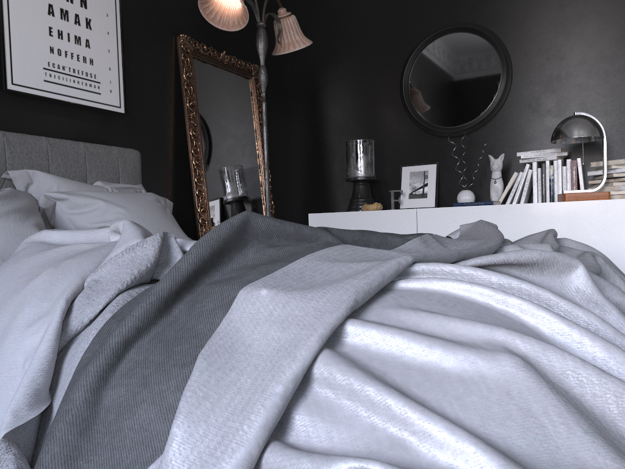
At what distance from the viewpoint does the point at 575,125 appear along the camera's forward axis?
136 inches

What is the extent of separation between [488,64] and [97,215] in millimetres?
3285

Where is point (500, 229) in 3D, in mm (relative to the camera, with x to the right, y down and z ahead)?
(1298, -111, 3743)

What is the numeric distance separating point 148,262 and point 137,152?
7.56ft

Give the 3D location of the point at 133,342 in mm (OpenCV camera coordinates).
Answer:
(-307, 167, 931)

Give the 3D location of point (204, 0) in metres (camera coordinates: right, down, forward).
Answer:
(-0.66, -1.49, 3.30)

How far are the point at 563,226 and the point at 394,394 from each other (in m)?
3.28

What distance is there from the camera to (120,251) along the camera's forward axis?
4.32ft

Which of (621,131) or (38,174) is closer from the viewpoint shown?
(38,174)

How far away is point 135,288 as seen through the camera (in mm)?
1228

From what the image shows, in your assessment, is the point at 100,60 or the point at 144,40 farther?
the point at 144,40

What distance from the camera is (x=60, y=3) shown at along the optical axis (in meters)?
3.03

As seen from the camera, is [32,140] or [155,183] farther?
[155,183]

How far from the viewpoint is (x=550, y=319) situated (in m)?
0.87

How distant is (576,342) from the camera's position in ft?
2.79

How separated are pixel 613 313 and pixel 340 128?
3.95m

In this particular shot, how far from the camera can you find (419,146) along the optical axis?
4663mm

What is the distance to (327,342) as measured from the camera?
819 millimetres

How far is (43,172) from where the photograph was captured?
2.68 m

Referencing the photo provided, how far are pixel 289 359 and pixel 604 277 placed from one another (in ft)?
4.66

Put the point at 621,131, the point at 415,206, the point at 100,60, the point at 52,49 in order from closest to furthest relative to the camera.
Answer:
the point at 52,49 < the point at 100,60 < the point at 621,131 < the point at 415,206

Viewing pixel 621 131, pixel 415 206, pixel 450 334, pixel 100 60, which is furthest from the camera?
pixel 415 206

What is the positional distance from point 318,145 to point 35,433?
14.5ft
